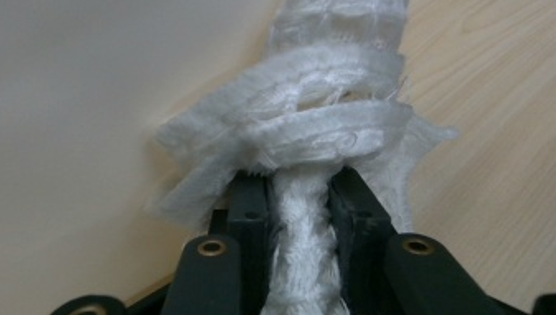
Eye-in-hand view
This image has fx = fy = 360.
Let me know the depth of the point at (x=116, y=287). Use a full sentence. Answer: The range from the camera to the point at (x=116, y=287) is 15.7 cm.
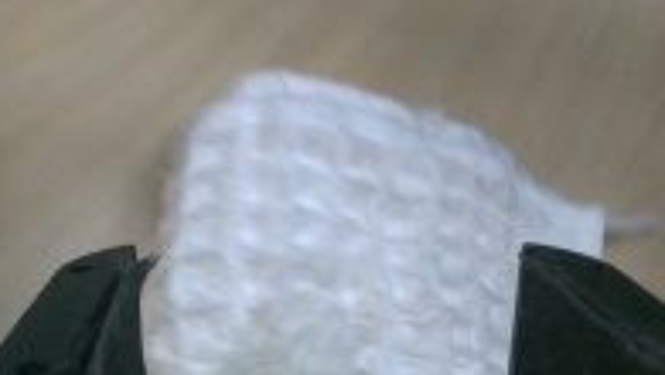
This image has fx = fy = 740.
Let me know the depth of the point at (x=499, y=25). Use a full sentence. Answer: The range from the camera to the point at (x=499, y=25) is 28.0 cm.
